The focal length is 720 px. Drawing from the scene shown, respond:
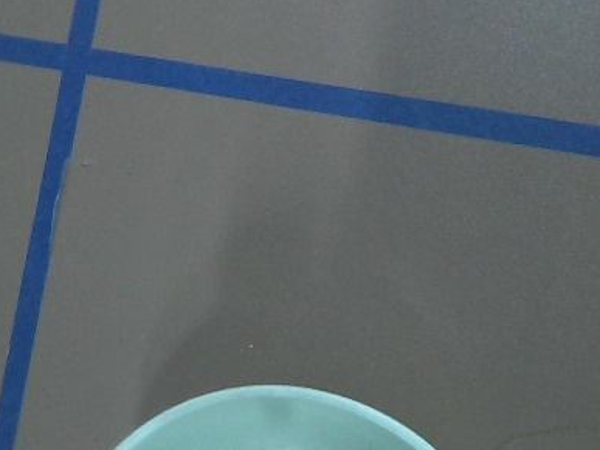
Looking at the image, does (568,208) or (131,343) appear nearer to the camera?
(568,208)

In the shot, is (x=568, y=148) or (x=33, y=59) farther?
(x=33, y=59)

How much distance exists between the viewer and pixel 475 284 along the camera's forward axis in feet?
0.784

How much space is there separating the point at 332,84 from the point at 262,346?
96mm

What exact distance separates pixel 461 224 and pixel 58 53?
0.164 m

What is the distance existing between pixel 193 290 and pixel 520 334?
0.117 metres

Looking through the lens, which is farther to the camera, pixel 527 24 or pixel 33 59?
pixel 33 59

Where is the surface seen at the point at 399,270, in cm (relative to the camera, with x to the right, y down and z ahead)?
(3.4, 1.6, 24.5)

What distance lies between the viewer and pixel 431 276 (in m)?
0.242

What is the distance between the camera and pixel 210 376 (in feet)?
0.848

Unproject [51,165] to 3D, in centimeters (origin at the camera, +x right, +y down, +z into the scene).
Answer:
(-9.4, -2.2, 27.8)

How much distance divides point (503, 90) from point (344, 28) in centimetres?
5.9

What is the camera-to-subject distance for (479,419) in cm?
23.5

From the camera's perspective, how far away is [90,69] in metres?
0.277

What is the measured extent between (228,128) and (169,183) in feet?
0.098

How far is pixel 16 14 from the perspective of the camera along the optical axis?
286 millimetres

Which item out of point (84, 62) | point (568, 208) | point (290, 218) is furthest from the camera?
point (84, 62)

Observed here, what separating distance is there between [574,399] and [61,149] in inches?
8.10

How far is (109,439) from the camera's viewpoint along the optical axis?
266 mm

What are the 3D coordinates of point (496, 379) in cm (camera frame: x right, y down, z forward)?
(6.6, 5.2, 23.5)

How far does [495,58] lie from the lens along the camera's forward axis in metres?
0.243

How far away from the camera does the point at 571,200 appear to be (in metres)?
0.234

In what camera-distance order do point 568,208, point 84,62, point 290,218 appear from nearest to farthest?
point 568,208 < point 290,218 < point 84,62
